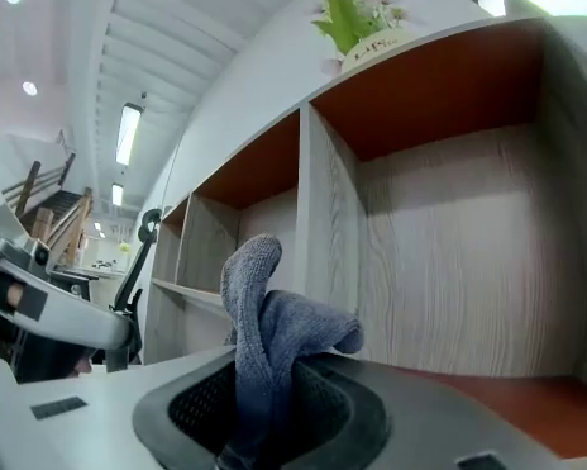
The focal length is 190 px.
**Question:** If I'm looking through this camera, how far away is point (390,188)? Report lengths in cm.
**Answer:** The camera sees point (390,188) at a depth of 24.6 centimetres.

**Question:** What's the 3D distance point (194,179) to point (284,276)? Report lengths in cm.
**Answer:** The direct distance between point (194,179) and point (284,276) works out to 78.8 centimetres.

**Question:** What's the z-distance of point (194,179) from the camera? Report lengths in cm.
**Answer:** From the lens, point (194,179) is about 85.1 centimetres away.

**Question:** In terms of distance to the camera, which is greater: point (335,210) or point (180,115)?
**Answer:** Of point (335,210) and point (180,115), the one farther from the camera is point (180,115).

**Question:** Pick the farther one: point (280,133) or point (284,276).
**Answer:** Of point (280,133) and point (284,276), the one with the larger depth is point (284,276).

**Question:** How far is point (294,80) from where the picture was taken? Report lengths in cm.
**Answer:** The estimated depth of point (294,80) from the camera is 46.4 centimetres.

